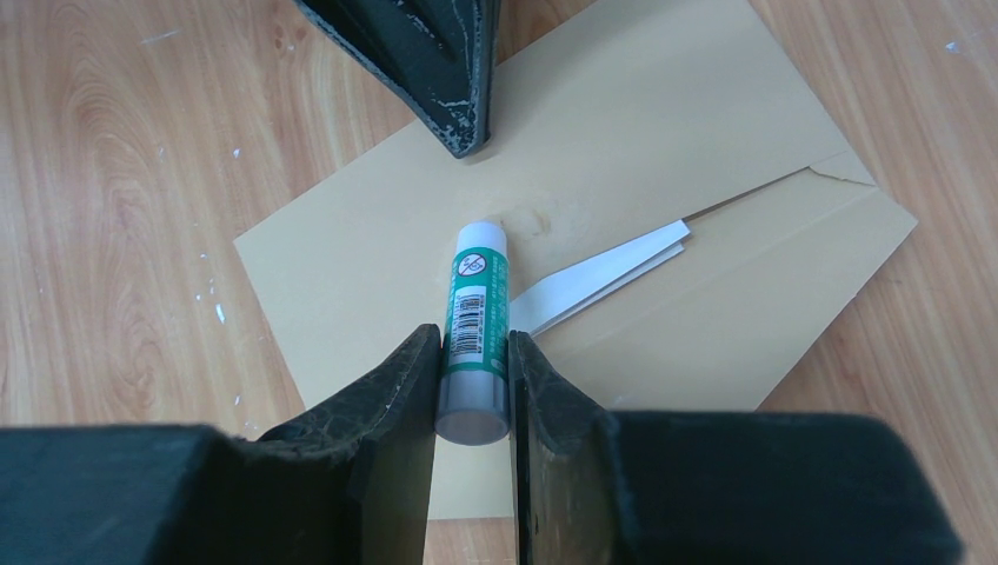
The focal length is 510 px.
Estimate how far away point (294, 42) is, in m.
0.216
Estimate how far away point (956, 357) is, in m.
0.160
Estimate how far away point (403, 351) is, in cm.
12.4
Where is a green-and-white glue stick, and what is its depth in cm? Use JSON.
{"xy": [472, 409], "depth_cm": 12.3}
